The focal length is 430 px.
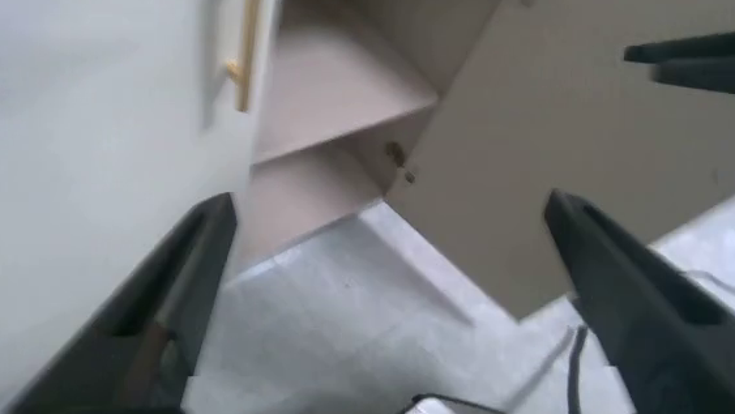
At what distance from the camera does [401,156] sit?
915 mm

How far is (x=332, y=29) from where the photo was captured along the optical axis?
2.612ft

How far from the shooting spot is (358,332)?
0.908m

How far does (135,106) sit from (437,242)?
68.7cm

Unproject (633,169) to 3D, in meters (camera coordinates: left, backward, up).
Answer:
(-0.369, -0.590, 0.052)

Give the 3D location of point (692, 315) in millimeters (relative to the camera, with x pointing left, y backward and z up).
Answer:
(-69, -89, -23)

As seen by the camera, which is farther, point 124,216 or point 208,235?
point 124,216

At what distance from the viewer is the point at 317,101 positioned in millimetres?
677

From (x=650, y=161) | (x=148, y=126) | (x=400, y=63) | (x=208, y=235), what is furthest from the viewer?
(x=400, y=63)

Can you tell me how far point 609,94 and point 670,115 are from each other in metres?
0.077

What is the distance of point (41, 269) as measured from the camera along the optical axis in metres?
0.474

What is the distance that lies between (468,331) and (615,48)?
2.262 ft

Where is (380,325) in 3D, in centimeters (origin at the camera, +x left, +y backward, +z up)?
(-2.9, -93.4, -26.4)

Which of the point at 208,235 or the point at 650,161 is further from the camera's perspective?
the point at 650,161

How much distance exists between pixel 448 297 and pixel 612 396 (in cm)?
49.3

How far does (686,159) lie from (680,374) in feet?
1.916

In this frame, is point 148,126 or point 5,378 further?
point 5,378

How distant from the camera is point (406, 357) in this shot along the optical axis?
3.017 feet

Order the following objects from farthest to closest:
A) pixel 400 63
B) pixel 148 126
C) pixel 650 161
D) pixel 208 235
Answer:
1. pixel 400 63
2. pixel 650 161
3. pixel 148 126
4. pixel 208 235

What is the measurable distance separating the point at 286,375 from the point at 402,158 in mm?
500

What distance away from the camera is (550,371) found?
105.3 cm

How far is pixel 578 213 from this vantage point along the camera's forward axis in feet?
0.405

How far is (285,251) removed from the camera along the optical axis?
3.084 ft
